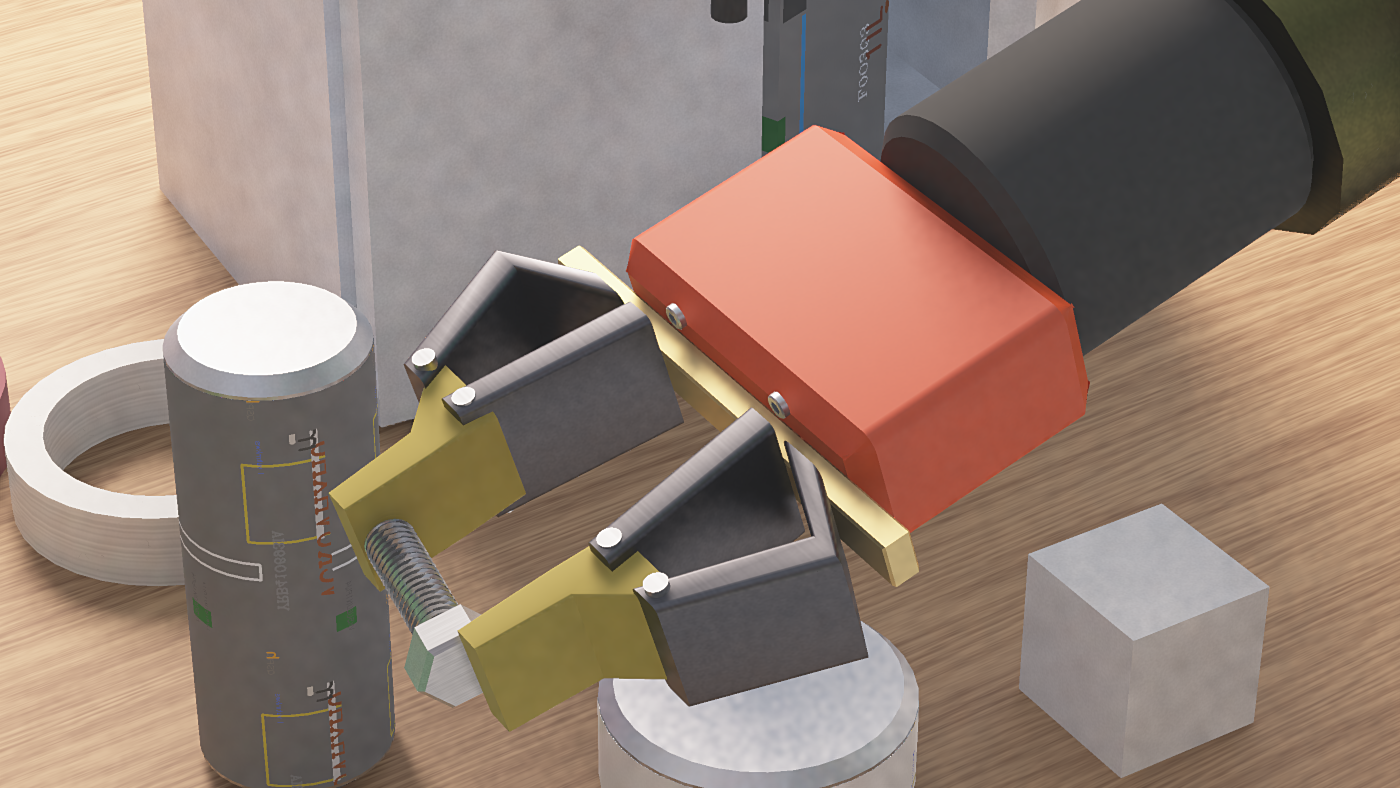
distance camera the bolt at (x=424, y=613)
(Unit: meters) No need to be exact. Just the number.
=> 0.60
Is the can at (x=278, y=534) at a shallower depth than the spot at (x=1017, y=58)?
=> no
Estimate depth: the spot at (x=1251, y=414). (Unit: meters) No need to be exact. Just the number.
=> 1.07
From this vantage point, how far off is the block at (x=1142, y=639) (meters)? No need to be exact. Just the number.
=> 0.89
Depth estimate for the spot at (x=1176, y=714), please. (Unit: meters) No need to be exact. Just the number.
=> 0.92
